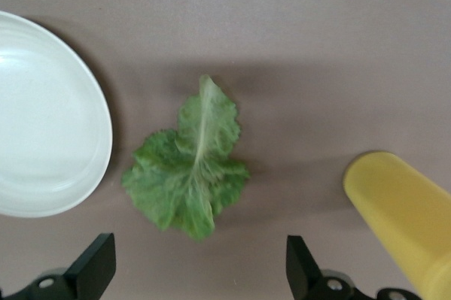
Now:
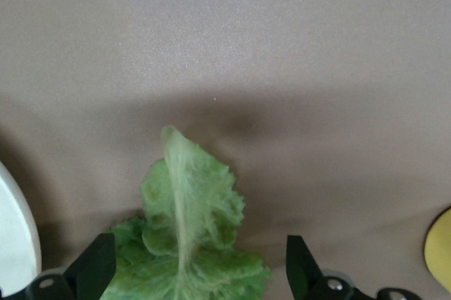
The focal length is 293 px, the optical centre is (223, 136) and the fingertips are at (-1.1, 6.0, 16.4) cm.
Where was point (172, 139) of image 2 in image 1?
[206, 82]
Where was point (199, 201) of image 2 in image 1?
[214, 122]
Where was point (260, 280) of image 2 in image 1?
[241, 180]
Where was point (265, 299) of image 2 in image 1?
[242, 194]
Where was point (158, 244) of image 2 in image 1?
[184, 146]
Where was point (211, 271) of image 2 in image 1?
[214, 166]
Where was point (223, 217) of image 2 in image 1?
[226, 135]
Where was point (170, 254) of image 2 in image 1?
[190, 153]
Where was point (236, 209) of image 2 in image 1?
[234, 132]
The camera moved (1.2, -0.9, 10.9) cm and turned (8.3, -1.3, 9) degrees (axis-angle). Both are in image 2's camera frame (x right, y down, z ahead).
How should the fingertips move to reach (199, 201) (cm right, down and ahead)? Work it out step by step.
In image 1: (214, 122)
Lens distortion: small
With the camera's turn undone = (214, 122) rotated by (-8.3, 1.3, -9) degrees = (222, 165)
Shift in y = 165 - 201 = -36 px
Pixels from centre = 165 - 136 = 29 px
Depth = (focal length · move down - pixels from centre · move ahead) / shift = (293 · (-0.9) - 29 · 10.9) / (-36) = (-263.7 - 316.1) / (-36) = -579.8 / (-36) = 16.1 cm
Right of the camera = (x - centre x) · depth / focal length = (199 - 223) · 16.1 / 293 = -1.3 cm
Down from the camera = (y - centre y) · depth / focal length = (201 - 136) · 16.1 / 293 = 3.6 cm
Offset = (right, down, depth) - fingertips = (-1.3, 3.6, 16.1) - (-1.1, 6.0, 16.4) = (-0.2, -2.4, -0.3) cm
Between the fingers? no
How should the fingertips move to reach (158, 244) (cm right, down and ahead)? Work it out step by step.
In image 1: (184, 146)
Lens distortion: small
With the camera's turn undone = (184, 146) rotated by (-8.3, 1.3, -9) degrees = (196, 194)
Shift in y = 194 - 244 = -50 px
Pixels from centre = 194 - 136 = 58 px
Depth = (focal length · move down - pixels from centre · move ahead) / shift = (293 · (-0.9) - 58 · 10.9) / (-50) = (-263.7 - 632.2) / (-50) = -895.9 / (-50) = 17.9 cm
Right of the camera = (x - centre x) · depth / focal length = (158 - 223) · 17.9 / 293 = -4.0 cm
Down from the camera = (y - centre y) · depth / focal length = (244 - 136) · 17.9 / 293 = 6.6 cm
Offset = (right, down, depth) - fingertips = (-4.0, 6.6, 17.9) - (-1.1, 6.0, 16.4) = (-2.9, 0.6, 1.5) cm
Between the fingers? maybe
